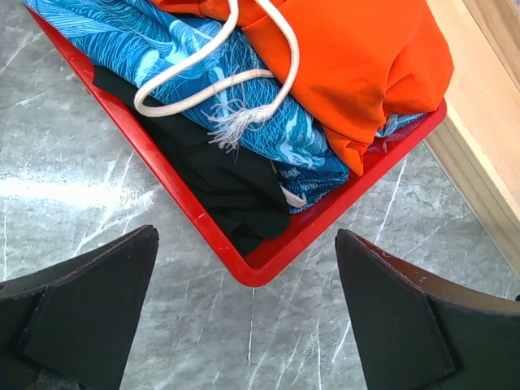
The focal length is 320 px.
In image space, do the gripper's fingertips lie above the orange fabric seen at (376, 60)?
no
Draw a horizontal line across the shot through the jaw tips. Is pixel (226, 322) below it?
yes
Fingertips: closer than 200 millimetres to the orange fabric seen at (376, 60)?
yes
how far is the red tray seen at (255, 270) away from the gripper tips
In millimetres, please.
104 millimetres
